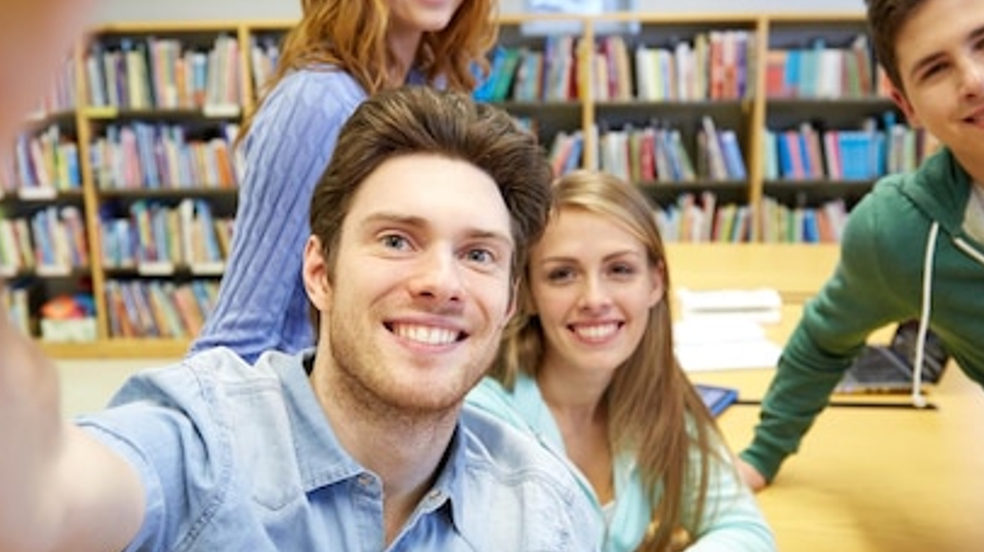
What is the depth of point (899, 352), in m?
2.090
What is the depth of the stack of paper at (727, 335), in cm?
243.8
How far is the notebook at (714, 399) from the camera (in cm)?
193.2
